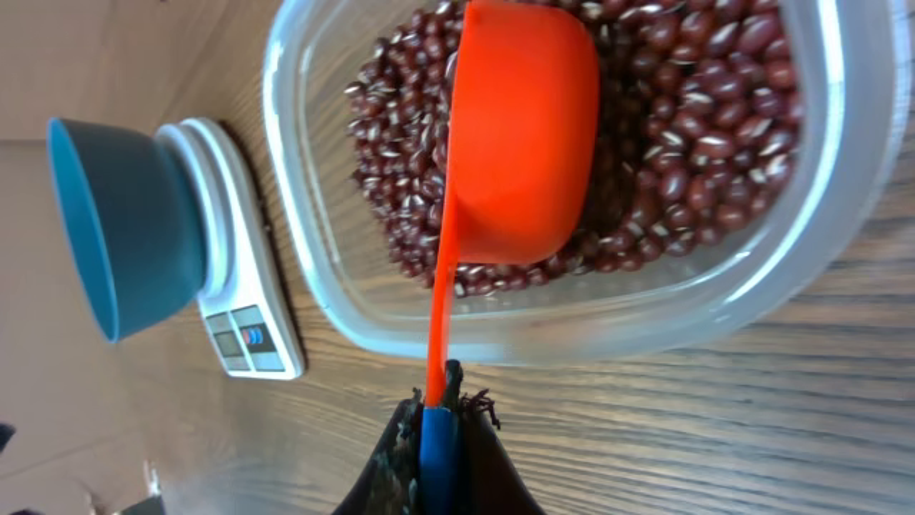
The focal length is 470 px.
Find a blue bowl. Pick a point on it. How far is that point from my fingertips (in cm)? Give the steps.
Where the fingertips would meet: pixel (452, 426), depth ≈ 9.5 cm
Blue bowl: pixel (122, 186), depth ≈ 29.3 cm
Ahead = object depth - fingertip depth = 29.3 - 9.5 = 19.8 cm
Right of the fingertips ≈ -21.1 cm
Down from the fingertips ≈ -7.8 cm
Straight-line distance = √(ahead² + right² + down²) = √(19.8² + (-21.1)² + (-7.8)²) = 30.0 cm
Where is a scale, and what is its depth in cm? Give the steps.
Position in the image: (246, 315)
Edge pixels: (189, 119), (265, 378)
Span in pixels = √((265 - 189)² + (378 - 119)²) = 270 px
Physical span ≈ 21.1 cm
Distance from the camera = focal length × physical span / span in pixels = 470 × 21.1 / 270 = 36.7 cm
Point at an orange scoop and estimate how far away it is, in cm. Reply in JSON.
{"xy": [525, 97], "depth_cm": 9.8}
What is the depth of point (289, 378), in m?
0.352
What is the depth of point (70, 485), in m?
0.903
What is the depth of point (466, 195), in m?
0.101
